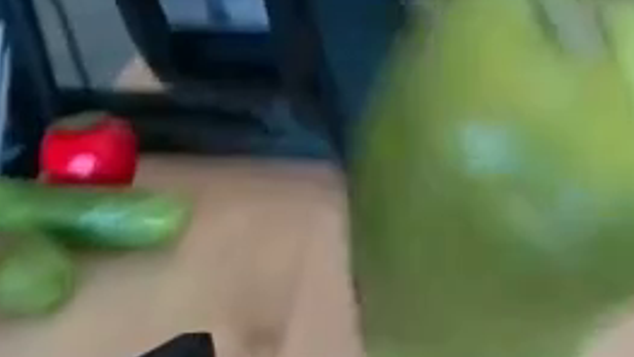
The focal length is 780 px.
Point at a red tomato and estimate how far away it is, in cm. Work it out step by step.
Pixel: (92, 141)
Opposite edges: (42, 149), (136, 149)
Size in the image = 136 - 42 = 94 px
Physical size ≈ 6.4 cm
Distance from the camera = focal length × physical size / size in the image = 780 × 6.4 / 94 = 53.1 cm
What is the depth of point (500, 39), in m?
0.079
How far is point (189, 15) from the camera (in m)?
0.196
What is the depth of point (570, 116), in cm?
7.5
